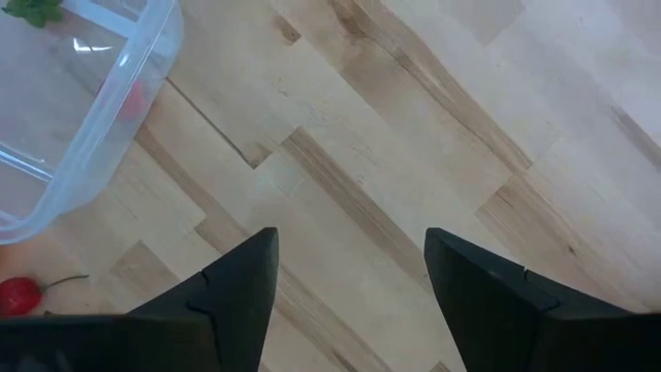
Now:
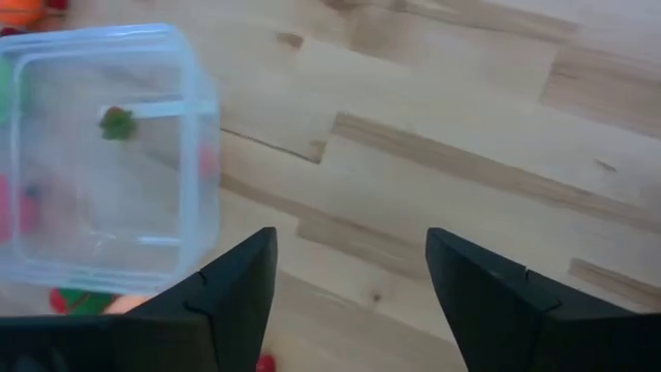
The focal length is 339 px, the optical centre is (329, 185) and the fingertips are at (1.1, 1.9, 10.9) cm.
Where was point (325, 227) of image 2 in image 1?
[230, 236]
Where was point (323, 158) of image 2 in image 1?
[261, 166]
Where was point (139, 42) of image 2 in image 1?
out of view
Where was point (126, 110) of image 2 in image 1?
out of view
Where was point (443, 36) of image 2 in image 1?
[428, 112]
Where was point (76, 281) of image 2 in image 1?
out of view
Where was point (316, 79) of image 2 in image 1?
[293, 83]
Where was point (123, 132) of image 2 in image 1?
[39, 17]
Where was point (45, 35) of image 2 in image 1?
out of view
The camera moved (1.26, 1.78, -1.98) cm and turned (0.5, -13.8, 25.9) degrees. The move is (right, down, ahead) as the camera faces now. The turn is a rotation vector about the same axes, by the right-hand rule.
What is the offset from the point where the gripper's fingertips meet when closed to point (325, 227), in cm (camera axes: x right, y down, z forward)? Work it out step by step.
In image 1: (230, 236)
Lens distortion: small
Corrected for the turn = (230, 236) rotated by (-0.5, 13.8, -25.9) degrees = (343, 257)
Shift in y = 257 - 227 = 30 px
Pixels from centre = 257 - 185 = 72 px
Depth = (focal length × move down - pixels from centre × move ahead) / shift = (339 × 1.78 - 72 × (-1.98)) / 30 = (603.42 - (-142.56)) / 30 = 745.98 / 30 = 24.9 cm
Right of the camera = (x - centre x) × depth / focal length = (325 - 329) × 24.9 / 339 = -0.3 cm
Down from the camera = (y - centre y) × depth / focal length = (227 - 185) × 24.9 / 339 = 3.1 cm
From the fingertips = (right, down, depth) - fingertips = (-0.3, 3.1, 24.9) - (1.1, 1.9, 10.9) = (-1.4, 1.2, 14.0) cm
Would the fingertips close on that exact spot? no
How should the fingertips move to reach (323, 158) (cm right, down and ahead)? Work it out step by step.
In image 1: (261, 166)
Lens distortion: small
Corrected for the turn = (261, 166) rotated by (-0.5, 13.8, -25.9) degrees = (340, 182)
Shift in y = 182 - 158 = 24 px
Pixels from centre = 182 - 185 = -3 px
Depth = (focal length × move down - pixels from centre × move ahead) / shift = (339 × 1.78 - (-3) × (-1.98)) / 24 = (603.42 - 5.94) / 24 = 597.48 / 24 = 24.9 cm
Right of the camera = (x - centre x) × depth / focal length = (323 - 329) × 24.9 / 339 = -0.4 cm
Down from the camera = (y - centre y) × depth / focal length = (158 - 185) × 24.9 / 339 = -2.0 cm
From the fingertips = (right, down, depth) - fingertips = (-0.4, -2.0, 24.9) - (1.1, 1.9, 10.9) = (-1.5, -3.9, 14.0) cm
Would the fingertips close on that exact spot? no
